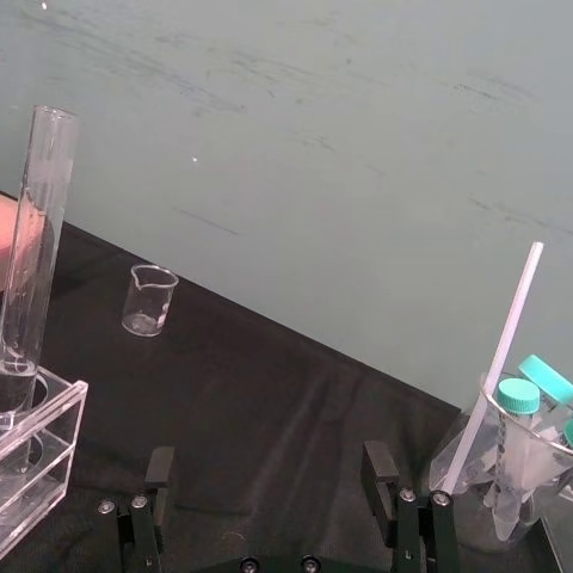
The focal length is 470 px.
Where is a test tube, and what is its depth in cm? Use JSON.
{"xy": [55, 125], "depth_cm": 17.8}
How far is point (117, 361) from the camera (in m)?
0.354
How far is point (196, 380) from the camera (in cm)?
36.5
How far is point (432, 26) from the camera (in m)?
0.595
